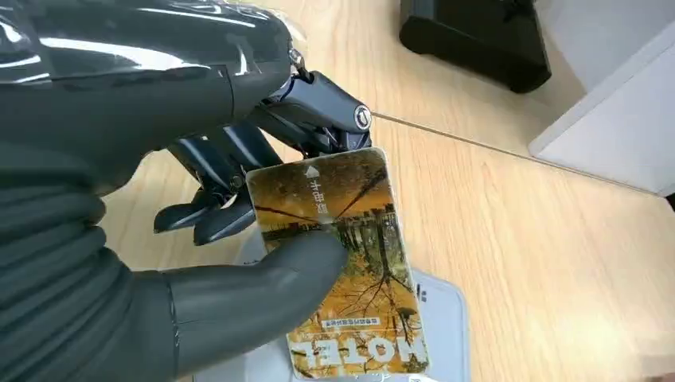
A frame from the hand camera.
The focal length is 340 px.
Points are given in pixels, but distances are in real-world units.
The distance of pixel column 608, row 91 from pixel column 461, row 60 is about 14.8 cm.
Pixel column 461, row 60 is at a depth of 38.2 cm.
In the real scene, pixel column 402, row 120 and pixel column 638, row 301 are separated by 26.0 cm, point to point.
When pixel column 313, row 46 and pixel column 553, row 161 are compared by camera distance, the farther is pixel column 553, row 161.
As far as I can tell, pixel column 608, row 91 is 28.6 cm from the camera.
From the lens, pixel column 472, row 367 is about 19.4 cm away.
The distance from the camera to pixel column 638, row 301 is 29.4 cm.
The z-distance from the camera to pixel column 402, row 120 is 29.8 cm.
